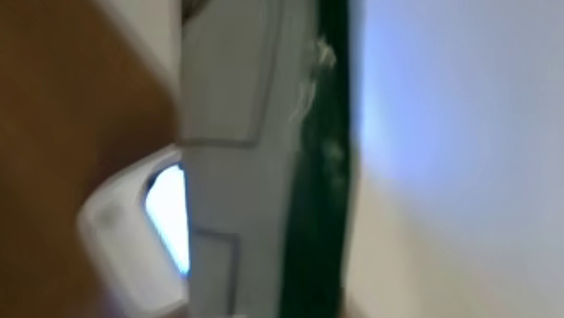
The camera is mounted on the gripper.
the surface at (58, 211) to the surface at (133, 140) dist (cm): 8.2
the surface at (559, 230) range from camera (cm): 30.9
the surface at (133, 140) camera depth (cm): 42.7
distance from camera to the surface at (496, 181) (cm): 31.6
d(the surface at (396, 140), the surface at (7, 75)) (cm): 27.9
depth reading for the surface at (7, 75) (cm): 39.1
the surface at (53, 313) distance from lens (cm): 35.3
